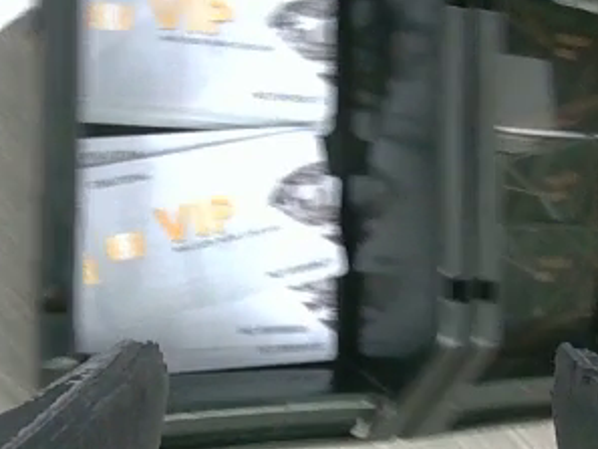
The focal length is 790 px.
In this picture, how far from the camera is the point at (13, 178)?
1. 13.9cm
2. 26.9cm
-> 2
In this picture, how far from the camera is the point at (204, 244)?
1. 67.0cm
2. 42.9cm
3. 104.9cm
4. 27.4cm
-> 4
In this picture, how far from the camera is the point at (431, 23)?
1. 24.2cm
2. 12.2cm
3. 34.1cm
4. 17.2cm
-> 1
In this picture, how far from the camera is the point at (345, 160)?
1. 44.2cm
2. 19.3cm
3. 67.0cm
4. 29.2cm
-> 4
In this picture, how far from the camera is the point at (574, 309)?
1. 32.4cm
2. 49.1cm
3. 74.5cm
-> 1
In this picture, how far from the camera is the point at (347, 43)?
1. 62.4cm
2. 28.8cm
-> 2
